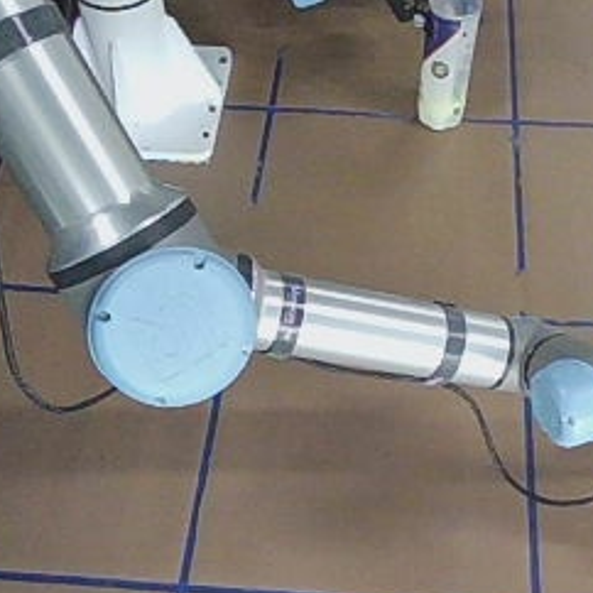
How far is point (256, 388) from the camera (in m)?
1.173
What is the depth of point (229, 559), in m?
1.043
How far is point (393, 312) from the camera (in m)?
0.849
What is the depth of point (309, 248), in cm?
131.0
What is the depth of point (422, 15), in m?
1.312
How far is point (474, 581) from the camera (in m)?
1.029
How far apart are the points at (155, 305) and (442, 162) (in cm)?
88.5
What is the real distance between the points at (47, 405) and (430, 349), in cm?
56.2
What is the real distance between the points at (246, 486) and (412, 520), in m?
0.206
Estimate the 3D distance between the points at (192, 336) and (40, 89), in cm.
18.9
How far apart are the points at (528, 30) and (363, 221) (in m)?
0.548
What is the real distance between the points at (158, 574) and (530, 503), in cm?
44.1
